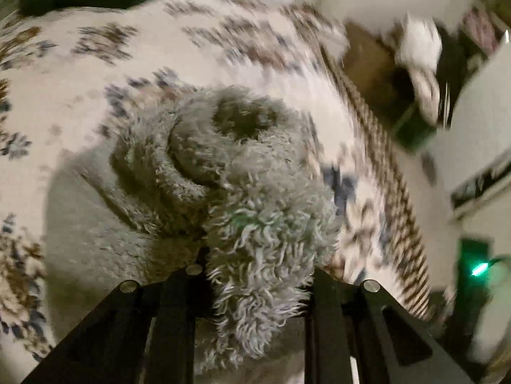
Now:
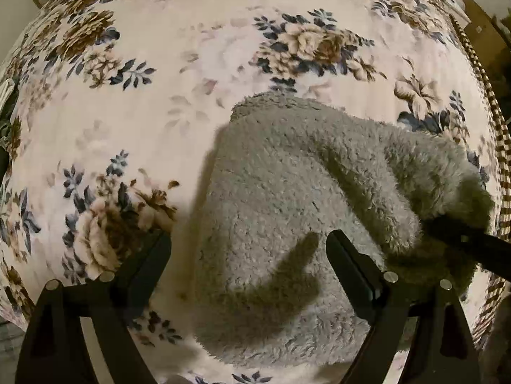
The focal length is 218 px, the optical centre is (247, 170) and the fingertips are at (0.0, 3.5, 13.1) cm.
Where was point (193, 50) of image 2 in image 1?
[58, 124]
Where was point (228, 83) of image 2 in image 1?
[78, 151]
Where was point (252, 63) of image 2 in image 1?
[96, 131]
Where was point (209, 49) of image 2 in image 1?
[69, 121]
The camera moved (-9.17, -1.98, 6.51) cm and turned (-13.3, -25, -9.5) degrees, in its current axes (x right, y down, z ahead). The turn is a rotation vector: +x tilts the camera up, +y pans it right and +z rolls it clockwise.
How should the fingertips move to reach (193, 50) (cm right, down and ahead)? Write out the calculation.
Same point in image 1: (58, 124)
Lens distortion: too large to triangulate
Depth: about 27.6 cm
Right of the camera: about -7.9 cm
Down from the camera: about -17.4 cm
From the fingertips = (right, down, depth) - fingertips = (-7.9, -17.4, 27.6) - (0.0, 3.5, 13.1) = (-7.9, -20.9, 14.5) cm
Between the fingers? no
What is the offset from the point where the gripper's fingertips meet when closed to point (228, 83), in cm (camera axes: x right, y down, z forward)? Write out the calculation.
Same point in image 1: (78, 151)
Lens distortion: too large to triangulate
Depth: about 26.0 cm
Right of the camera: about -2.5 cm
Down from the camera: about -11.0 cm
From the fingertips = (right, down, depth) - fingertips = (-2.5, -11.0, 26.0) - (0.0, 3.5, 13.1) = (-2.5, -14.5, 12.9) cm
Between the fingers? no
